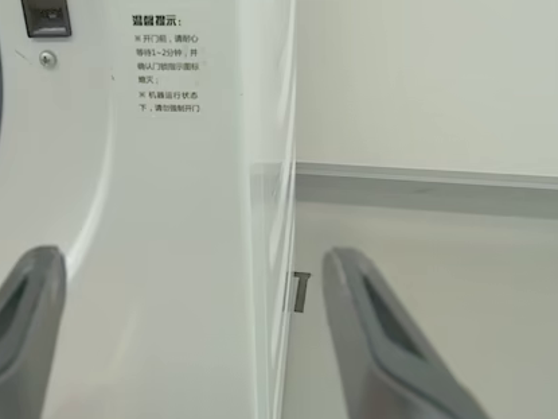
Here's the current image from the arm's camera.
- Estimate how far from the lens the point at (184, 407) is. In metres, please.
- 0.398 m
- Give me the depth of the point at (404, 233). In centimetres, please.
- 96.0 cm
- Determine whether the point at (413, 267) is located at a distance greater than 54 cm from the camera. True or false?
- true
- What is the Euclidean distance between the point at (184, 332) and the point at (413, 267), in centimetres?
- 57.8 cm
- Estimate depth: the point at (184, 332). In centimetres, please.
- 36.5 cm
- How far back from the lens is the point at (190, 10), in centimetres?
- 27.6 cm
